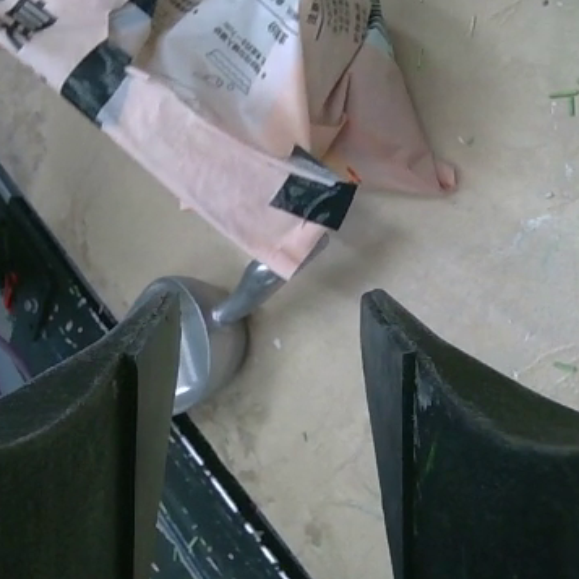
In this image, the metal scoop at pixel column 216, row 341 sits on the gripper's left.
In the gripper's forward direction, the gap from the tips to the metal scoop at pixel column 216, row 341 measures 9.7 cm.
